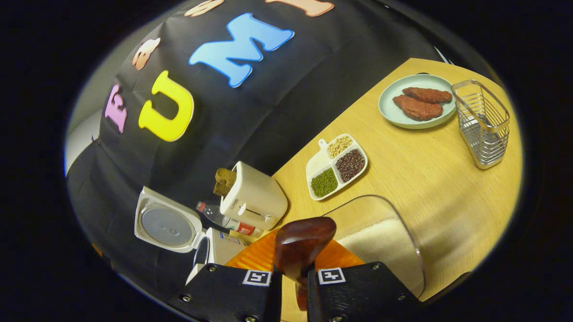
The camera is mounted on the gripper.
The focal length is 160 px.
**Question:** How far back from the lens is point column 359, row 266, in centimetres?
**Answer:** approx. 6.3 cm

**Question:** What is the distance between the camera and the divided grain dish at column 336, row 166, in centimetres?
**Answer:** approx. 33.9 cm

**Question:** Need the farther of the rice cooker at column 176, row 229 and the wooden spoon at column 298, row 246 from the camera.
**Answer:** the rice cooker

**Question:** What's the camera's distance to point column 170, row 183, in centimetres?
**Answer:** approx. 66.4 cm

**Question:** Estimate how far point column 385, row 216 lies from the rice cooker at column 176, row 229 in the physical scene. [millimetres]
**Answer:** approx. 568 mm

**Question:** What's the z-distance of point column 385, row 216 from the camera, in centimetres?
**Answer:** approx. 18.6 cm

